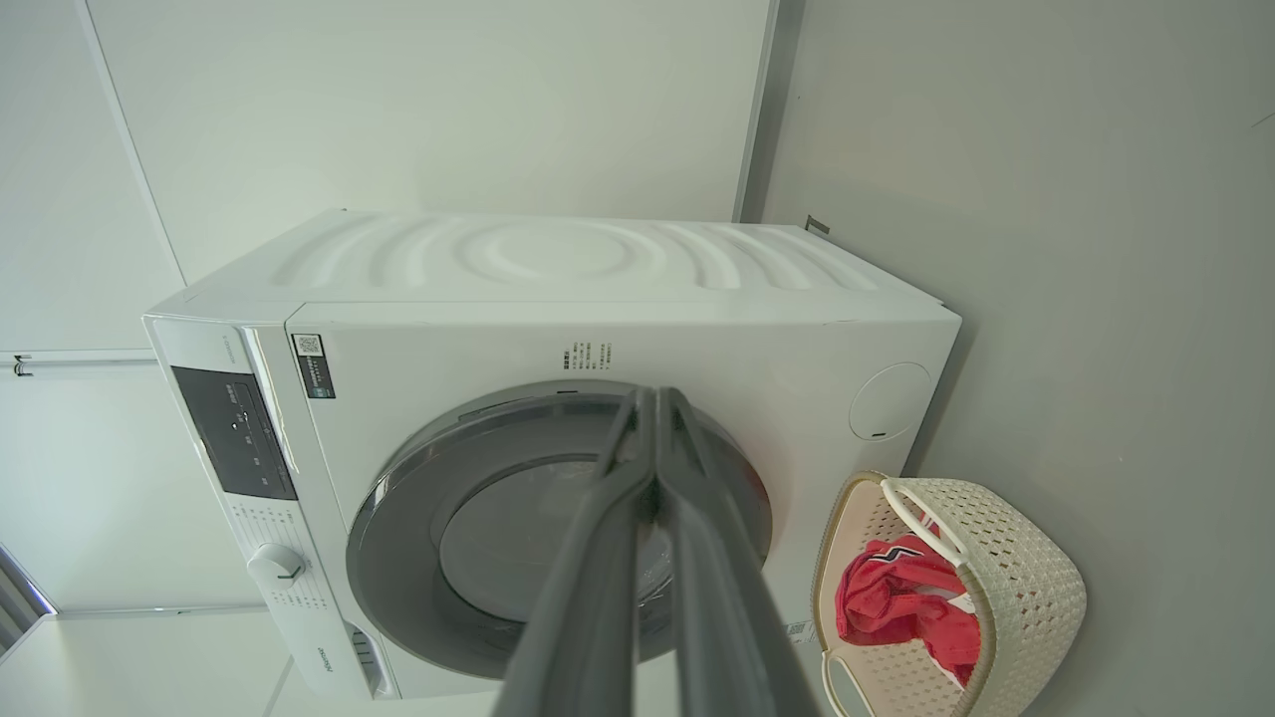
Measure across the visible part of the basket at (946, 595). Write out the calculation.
Actual size ≈ 27.1 cm
Edge pixels: (815, 595), (1085, 595)
Size in the image = 1085 − 815 = 270 px
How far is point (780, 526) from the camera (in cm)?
60.4
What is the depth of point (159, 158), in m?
0.821
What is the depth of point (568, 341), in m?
0.459
